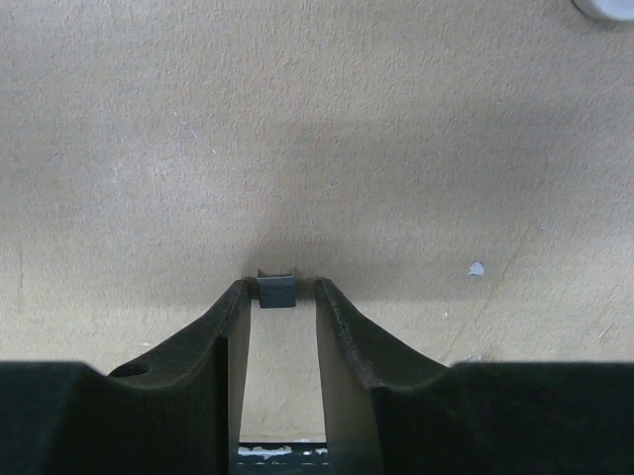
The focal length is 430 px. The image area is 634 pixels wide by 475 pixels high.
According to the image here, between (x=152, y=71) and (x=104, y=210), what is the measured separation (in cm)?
4.7

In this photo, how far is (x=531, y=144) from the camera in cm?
13.0

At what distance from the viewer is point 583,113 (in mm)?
126

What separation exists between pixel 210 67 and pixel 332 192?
5.0 centimetres

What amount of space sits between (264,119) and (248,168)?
1.6cm

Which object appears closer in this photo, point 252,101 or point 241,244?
point 252,101

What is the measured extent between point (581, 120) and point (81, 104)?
14.2 centimetres

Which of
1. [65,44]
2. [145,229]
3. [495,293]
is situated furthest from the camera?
[495,293]

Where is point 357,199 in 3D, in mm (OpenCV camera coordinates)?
(12, -12, 136)

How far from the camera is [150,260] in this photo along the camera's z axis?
14.3 centimetres

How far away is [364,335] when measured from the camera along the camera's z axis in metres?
0.094

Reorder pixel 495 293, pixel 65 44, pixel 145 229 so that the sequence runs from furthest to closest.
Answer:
pixel 495 293
pixel 145 229
pixel 65 44

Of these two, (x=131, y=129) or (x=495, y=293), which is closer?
(x=131, y=129)

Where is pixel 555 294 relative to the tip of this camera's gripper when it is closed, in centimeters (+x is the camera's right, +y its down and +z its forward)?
(9.7, 0.3, 1.0)

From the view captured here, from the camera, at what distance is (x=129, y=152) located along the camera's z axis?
124 millimetres

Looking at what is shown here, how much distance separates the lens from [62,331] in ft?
0.514

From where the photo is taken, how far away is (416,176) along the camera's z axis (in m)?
0.133

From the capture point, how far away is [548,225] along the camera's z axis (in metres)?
0.145

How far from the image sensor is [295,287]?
15.2 cm

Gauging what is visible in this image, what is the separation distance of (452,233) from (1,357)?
0.178 metres

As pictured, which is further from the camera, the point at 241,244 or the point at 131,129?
the point at 241,244

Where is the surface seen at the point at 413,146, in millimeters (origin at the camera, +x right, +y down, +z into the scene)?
(28, -27, 129)

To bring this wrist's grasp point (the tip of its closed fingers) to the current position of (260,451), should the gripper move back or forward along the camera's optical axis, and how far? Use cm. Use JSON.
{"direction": "forward", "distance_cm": 4.8}

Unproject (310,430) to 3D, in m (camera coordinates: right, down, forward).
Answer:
(-0.003, 0.088, 0.193)

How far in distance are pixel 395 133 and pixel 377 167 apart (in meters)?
0.011

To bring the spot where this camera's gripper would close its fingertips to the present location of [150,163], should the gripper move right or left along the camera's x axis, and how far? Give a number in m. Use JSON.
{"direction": "left", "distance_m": 0.038}

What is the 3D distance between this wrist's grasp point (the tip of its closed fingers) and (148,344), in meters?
0.060
